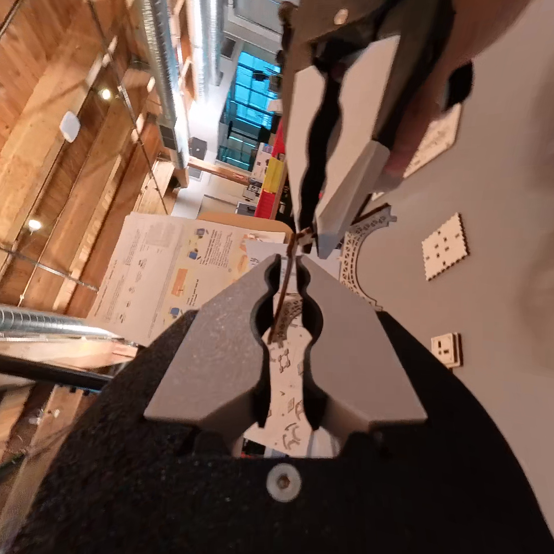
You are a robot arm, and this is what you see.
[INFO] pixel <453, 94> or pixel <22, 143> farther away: pixel <22, 143>
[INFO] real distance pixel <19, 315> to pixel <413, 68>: 3594 mm
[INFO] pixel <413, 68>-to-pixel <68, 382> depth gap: 669 mm
